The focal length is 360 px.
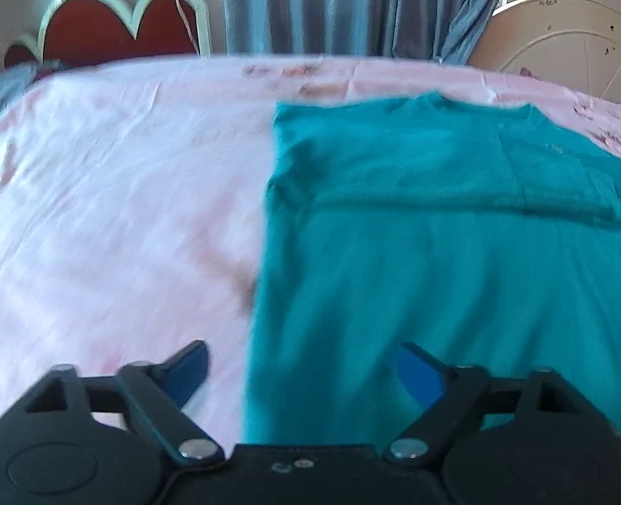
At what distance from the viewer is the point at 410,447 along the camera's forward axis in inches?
2.37

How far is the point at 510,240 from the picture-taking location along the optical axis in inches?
9.49

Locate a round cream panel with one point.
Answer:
(592, 46)

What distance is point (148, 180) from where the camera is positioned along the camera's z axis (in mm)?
296

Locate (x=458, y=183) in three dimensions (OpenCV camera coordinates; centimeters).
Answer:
(13.0, -6.1, 29.0)

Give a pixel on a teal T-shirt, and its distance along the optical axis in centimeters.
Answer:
(457, 243), 23.6 centimeters

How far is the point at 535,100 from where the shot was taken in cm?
50.5

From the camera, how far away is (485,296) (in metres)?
0.20

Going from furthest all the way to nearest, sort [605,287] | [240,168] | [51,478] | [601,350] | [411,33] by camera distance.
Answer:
1. [411,33]
2. [240,168]
3. [605,287]
4. [601,350]
5. [51,478]

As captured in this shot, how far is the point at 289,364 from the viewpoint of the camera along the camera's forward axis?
0.548 ft

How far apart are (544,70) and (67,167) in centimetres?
206.1

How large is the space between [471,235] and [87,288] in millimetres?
272

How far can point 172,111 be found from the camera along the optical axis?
40.8 cm

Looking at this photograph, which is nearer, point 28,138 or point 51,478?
point 51,478

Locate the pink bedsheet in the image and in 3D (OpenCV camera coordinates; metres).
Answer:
(98, 186), at (-0.200, -0.064, 0.292)

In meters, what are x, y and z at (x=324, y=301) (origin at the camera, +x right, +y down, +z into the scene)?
(0.008, 0.027, 0.198)

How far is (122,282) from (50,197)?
0.557 feet

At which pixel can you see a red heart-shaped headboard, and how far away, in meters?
[121, 27], 1.346 meters

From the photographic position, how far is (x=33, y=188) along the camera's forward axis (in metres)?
0.29

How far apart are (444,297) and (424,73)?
487 millimetres

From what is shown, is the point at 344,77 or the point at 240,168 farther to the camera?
the point at 344,77
